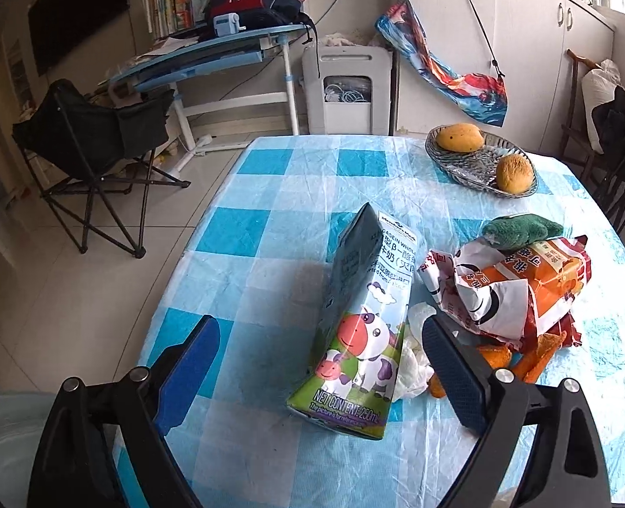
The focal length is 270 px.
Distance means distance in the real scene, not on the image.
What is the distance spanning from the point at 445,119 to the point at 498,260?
1.074 metres

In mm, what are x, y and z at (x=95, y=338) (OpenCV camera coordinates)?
(-679, 271, 620)

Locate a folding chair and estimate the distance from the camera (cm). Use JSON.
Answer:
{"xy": [95, 151], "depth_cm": 57.0}

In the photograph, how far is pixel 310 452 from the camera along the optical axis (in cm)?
11.5

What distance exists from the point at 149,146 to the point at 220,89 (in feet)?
2.100

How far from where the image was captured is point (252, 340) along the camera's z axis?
0.535 feet

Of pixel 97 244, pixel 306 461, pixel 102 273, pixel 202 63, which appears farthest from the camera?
pixel 97 244

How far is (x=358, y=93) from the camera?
0.965 meters

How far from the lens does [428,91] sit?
0.881 m

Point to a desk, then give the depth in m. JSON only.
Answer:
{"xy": [206, 59], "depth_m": 0.733}

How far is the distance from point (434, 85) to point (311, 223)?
0.957 metres

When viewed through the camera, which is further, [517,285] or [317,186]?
[317,186]

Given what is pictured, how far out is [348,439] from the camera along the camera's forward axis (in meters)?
0.119

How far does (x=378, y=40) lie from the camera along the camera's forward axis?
0.798 m

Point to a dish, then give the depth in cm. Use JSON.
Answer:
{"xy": [475, 165], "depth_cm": 27.0}

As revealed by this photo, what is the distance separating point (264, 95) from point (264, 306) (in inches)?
44.56

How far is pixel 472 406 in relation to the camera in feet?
0.203

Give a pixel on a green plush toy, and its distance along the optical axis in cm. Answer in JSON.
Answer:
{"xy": [522, 229], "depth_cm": 14.1}

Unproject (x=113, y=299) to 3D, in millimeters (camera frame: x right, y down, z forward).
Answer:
(-654, 156, 715)

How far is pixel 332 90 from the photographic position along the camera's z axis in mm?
975

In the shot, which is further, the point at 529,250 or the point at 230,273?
the point at 230,273
